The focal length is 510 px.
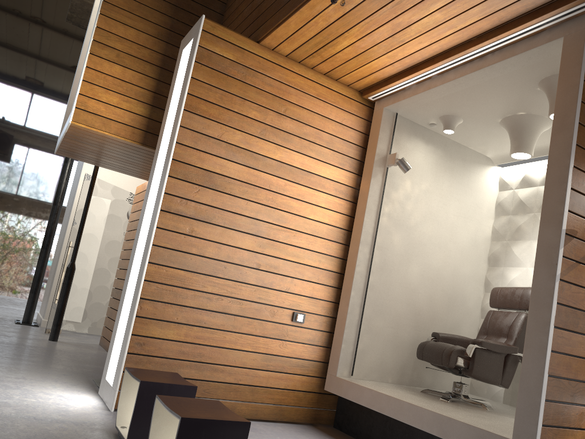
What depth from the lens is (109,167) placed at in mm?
6117

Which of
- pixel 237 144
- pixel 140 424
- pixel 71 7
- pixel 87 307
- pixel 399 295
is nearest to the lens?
pixel 140 424

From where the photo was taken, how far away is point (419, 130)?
15.9 feet

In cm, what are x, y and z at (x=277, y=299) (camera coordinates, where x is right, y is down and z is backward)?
(-12, 46, -427)

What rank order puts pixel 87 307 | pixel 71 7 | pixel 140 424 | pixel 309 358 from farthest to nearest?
pixel 71 7 > pixel 87 307 > pixel 309 358 > pixel 140 424

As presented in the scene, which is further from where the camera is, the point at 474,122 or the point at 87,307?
the point at 87,307

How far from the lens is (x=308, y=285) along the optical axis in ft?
14.5

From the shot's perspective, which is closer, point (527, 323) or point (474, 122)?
point (527, 323)

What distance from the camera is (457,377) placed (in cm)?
505

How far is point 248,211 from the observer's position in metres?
4.15

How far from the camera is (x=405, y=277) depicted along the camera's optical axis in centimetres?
473

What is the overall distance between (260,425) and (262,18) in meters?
3.35

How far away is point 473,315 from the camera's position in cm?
518

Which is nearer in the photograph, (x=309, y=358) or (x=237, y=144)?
(x=237, y=144)

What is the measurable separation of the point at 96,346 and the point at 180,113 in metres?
4.13

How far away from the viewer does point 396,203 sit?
15.4 ft

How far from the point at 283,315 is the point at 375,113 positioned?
2.07 metres

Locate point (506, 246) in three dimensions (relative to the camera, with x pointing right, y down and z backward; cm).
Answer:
(219, 1, -517)

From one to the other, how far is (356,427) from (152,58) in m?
3.93

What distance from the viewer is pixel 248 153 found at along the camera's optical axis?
4.16 metres

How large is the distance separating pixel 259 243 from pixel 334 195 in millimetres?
878

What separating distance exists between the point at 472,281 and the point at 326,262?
1686 millimetres

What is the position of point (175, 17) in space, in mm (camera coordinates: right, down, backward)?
(-1182, -2287, -5093)
